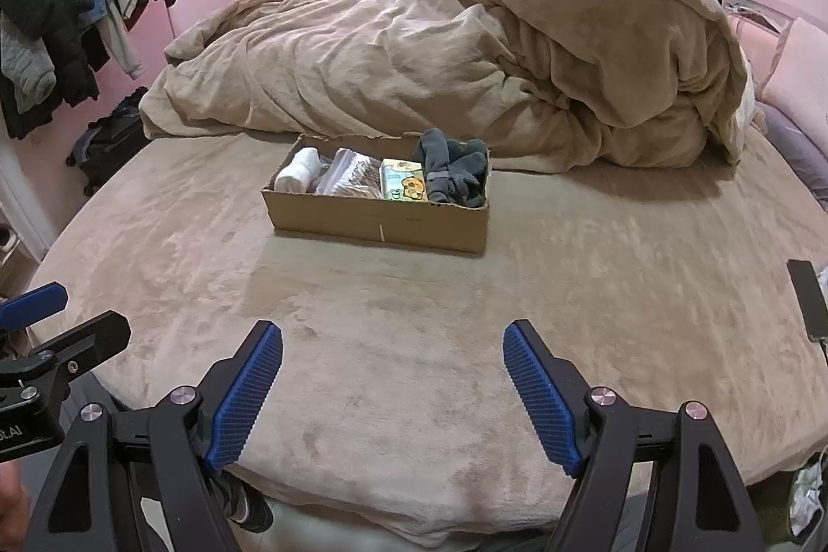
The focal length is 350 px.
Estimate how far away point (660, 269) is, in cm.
34.3
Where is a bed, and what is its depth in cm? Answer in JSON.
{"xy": [398, 341], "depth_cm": 31.5}
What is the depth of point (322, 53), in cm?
53.7
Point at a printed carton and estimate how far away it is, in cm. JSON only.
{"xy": [403, 187], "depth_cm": 37.5}
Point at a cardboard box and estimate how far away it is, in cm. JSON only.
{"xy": [377, 213], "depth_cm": 37.1}
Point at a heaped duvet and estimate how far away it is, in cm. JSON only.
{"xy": [455, 64], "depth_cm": 44.3}
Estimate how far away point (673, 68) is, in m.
0.33
